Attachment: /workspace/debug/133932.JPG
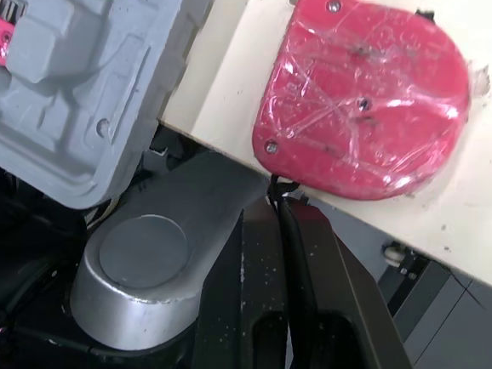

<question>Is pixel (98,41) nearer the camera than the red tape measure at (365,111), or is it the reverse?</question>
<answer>the red tape measure at (365,111)</answer>
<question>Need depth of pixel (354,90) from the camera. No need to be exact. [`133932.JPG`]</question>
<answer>about 0.10 m</answer>
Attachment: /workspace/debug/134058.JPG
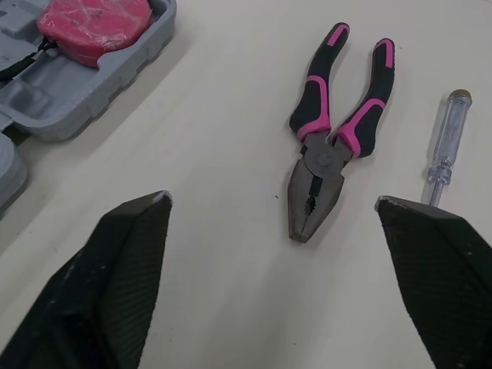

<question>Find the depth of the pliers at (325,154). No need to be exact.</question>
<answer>about 0.18 m</answer>
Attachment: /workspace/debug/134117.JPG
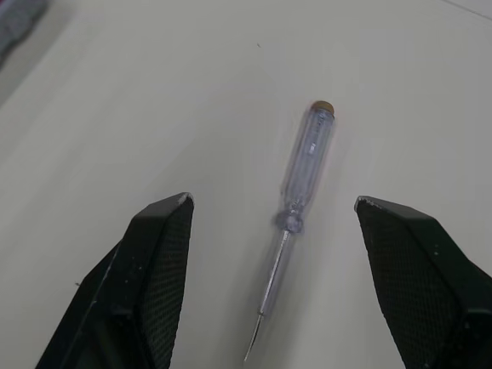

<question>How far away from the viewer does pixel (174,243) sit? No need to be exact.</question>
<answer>about 0.08 m</answer>
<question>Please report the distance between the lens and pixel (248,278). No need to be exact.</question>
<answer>about 0.16 m</answer>
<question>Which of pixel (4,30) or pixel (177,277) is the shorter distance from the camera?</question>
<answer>pixel (177,277)</answer>
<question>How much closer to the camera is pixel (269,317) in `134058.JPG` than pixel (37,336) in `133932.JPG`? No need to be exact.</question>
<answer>0.05 m</answer>
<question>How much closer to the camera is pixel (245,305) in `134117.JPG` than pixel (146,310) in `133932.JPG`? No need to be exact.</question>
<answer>0.05 m</answer>
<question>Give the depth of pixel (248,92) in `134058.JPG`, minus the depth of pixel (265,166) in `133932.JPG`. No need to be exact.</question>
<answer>0.11 m</answer>
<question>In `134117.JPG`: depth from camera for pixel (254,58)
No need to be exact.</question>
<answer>about 0.20 m</answer>
